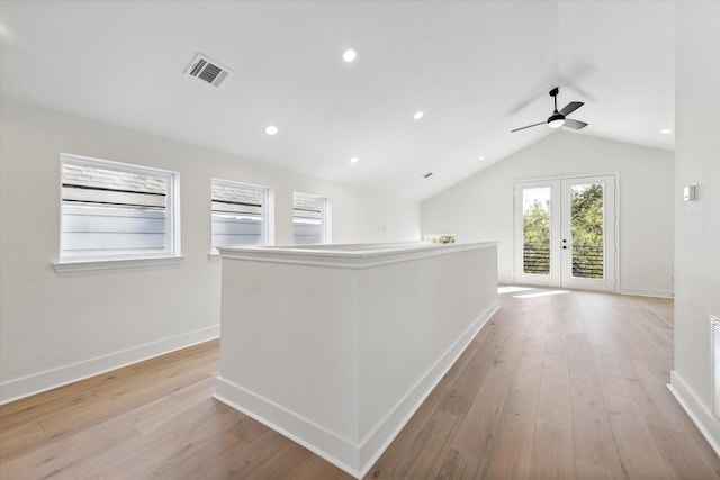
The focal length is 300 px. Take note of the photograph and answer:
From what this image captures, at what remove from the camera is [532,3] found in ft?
8.54

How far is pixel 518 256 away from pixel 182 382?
6.53m

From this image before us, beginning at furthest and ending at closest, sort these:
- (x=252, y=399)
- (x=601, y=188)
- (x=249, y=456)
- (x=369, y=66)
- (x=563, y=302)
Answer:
(x=601, y=188) > (x=563, y=302) > (x=369, y=66) > (x=252, y=399) > (x=249, y=456)

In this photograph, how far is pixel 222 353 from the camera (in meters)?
2.05

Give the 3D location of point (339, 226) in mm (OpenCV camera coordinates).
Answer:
(-359, -233, 5176)

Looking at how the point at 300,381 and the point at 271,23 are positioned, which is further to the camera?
the point at 271,23

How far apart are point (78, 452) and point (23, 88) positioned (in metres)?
2.34

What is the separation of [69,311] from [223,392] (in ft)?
4.81

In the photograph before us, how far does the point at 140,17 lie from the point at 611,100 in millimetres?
5176

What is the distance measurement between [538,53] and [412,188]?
354 centimetres

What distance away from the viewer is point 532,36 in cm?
303

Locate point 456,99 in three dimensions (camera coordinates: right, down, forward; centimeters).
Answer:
(120, -175, 374)

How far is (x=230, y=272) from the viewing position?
6.64 ft

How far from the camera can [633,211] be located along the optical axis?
5.50 metres

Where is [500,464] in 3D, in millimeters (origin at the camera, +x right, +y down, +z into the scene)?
(670, 1077, 1435)

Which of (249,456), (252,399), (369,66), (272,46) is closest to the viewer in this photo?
(249,456)

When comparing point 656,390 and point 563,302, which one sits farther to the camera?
point 563,302

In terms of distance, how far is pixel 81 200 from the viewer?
8.29ft

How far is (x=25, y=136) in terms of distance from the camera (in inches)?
84.6

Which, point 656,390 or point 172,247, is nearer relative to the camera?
point 656,390

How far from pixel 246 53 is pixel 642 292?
281 inches

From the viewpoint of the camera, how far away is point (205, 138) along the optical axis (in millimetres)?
3078

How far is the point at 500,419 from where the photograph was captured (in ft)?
5.89
